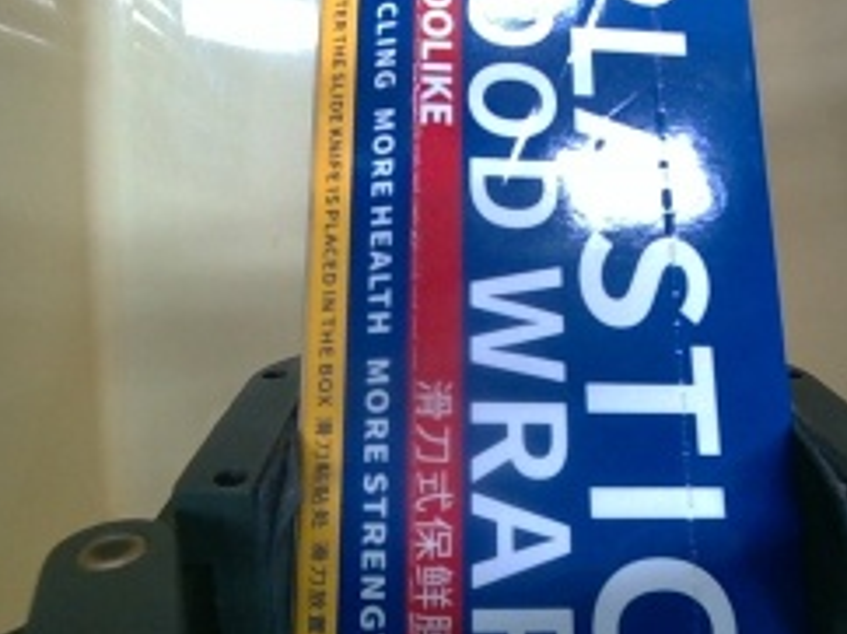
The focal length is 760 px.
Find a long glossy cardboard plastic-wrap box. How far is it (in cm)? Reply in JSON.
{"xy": [547, 621], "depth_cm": 7.5}
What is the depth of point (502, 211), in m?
0.085
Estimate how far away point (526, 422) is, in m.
0.080
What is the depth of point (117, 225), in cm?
21.1
